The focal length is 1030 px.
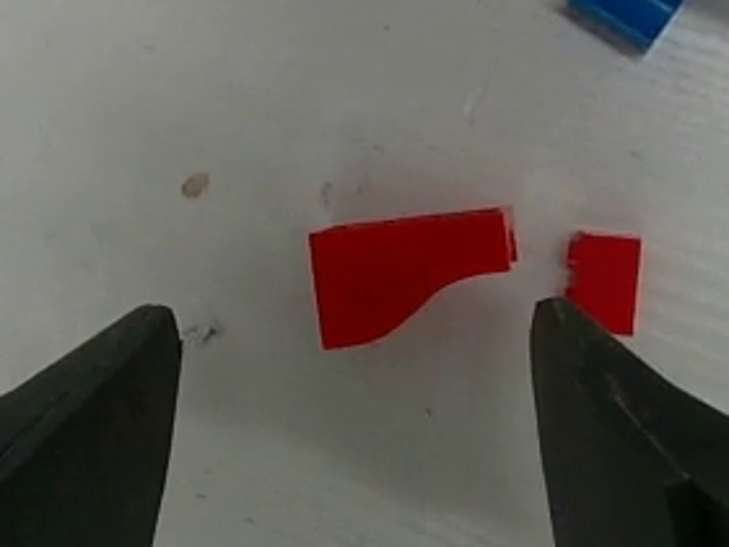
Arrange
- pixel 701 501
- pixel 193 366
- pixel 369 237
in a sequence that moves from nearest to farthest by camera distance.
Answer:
1. pixel 701 501
2. pixel 369 237
3. pixel 193 366

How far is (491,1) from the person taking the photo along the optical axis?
170 millimetres

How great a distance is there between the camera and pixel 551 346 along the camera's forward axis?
13.3 cm

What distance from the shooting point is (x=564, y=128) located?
17.0 cm

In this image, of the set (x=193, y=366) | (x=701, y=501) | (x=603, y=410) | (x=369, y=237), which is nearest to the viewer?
(x=701, y=501)

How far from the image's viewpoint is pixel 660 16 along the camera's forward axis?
0.159 meters

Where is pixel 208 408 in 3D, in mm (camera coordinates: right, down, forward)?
(-28, 24, 189)

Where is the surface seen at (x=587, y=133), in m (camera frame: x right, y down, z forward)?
(0.037, -0.023, 0.169)

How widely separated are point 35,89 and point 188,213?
1.49 inches

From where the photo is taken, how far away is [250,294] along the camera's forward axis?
0.608ft

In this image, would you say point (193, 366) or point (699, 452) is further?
point (193, 366)

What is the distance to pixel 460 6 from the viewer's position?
6.74 inches

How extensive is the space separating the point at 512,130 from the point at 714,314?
4.5 centimetres

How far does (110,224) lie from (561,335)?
97 mm

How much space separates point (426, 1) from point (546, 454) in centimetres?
8.0

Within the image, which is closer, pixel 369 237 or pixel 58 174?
pixel 369 237

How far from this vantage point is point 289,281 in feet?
0.602

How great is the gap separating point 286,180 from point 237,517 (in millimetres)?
62

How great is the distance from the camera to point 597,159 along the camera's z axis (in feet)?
0.554

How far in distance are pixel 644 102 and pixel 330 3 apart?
0.184ft

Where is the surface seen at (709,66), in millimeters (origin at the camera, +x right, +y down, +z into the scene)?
(56, -34, 163)

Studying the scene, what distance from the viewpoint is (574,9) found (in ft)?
0.548

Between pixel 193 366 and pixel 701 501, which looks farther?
pixel 193 366
